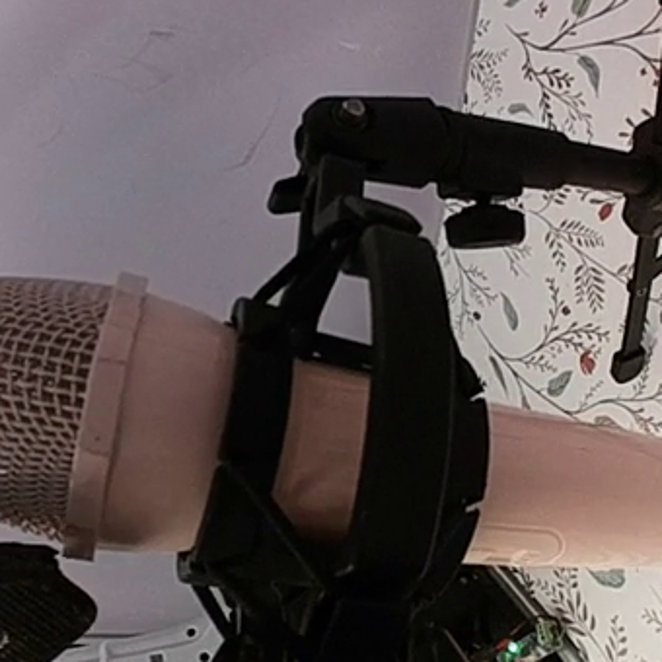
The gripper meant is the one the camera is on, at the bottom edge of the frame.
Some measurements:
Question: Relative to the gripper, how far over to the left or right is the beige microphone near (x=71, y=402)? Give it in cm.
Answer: 4.0 cm to the left

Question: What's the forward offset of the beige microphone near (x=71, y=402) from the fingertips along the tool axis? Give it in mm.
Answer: 19 mm

